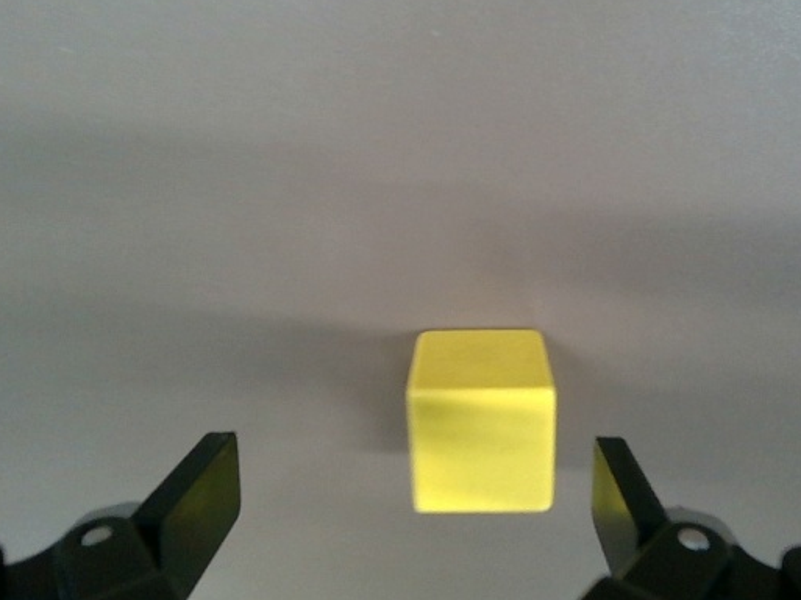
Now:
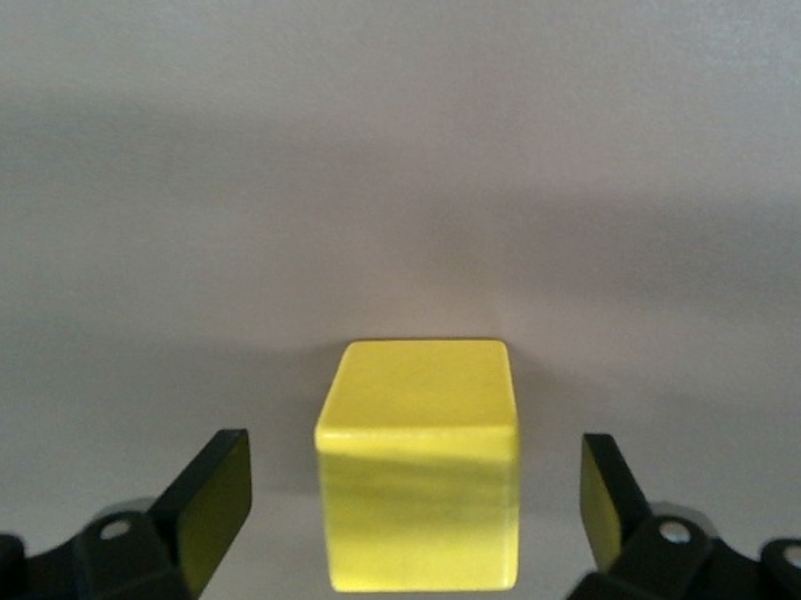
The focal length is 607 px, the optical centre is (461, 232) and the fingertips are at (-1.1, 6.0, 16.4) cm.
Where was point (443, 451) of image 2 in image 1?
[499, 405]
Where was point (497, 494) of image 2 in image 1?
[538, 439]
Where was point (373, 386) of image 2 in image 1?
[445, 361]
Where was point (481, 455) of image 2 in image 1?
[527, 408]
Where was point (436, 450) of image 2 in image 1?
[494, 404]
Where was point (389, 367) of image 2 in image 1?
[453, 349]
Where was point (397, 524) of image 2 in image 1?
[465, 461]
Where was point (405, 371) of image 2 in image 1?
[465, 350]
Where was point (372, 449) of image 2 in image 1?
[448, 404]
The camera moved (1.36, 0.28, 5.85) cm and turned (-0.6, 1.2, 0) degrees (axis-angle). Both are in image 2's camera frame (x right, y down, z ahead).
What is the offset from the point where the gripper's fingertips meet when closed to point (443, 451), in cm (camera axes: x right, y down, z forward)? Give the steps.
In image 1: (499, 405)
Lens distortion: small
With the camera's turn undone = (499, 405) rotated by (0.6, -1.2, 0) degrees = (486, 398)
Parallax in y = 398 − 451 = -53 px
Pixels from centre = 398 − 232 = 166 px
Depth = (focal length × move down − pixels from centre × move ahead) ÷ parallax = (607 × 0.28 − 166 × 5.85) ÷ (-53) = (169.96 − 971.1) ÷ (-53) = -801.14 ÷ (-53) = 15.1 cm
Right of the camera = (x − centre x) × depth ÷ focal length = (443 − 461) × 15.1 ÷ 607 = -0.4 cm
Down from the camera = (y − centre y) × depth ÷ focal length = (451 − 232) × 15.1 ÷ 607 = 5.4 cm
Offset = (right, down, depth) − fingertips = (-0.4, 5.4, 15.1) − (-1.1, 6.0, 16.4) = (0.7, -0.6, -1.3) cm
Between the fingers? yes
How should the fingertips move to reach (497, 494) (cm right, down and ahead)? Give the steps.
In image 1: (538, 439)
Lens distortion: small
With the camera's turn undone = (538, 439) rotated by (0.6, -1.2, 0) degrees = (525, 431)
Parallax in y = 431 − 494 = -63 px
Pixels from centre = 431 − 232 = 199 px
Depth = (focal length × move down − pixels from centre × move ahead) ÷ parallax = (607 × 0.28 − 199 × 5.85) ÷ (-63) = (169.96 − 1164.15) ÷ (-63) = -994.19 ÷ (-63) = 15.8 cm
Right of the camera = (x − centre x) × depth ÷ focal length = (497 − 461) × 15.8 ÷ 607 = 0.9 cm
Down from the camera = (y − centre y) × depth ÷ focal length = (494 − 232) × 15.8 ÷ 607 = 6.8 cm
Offset = (right, down, depth) − fingertips = (0.9, 6.8, 15.8) − (-1.1, 6.0, 16.4) = (2.0, 0.8, -0.6) cm
Between the fingers? yes
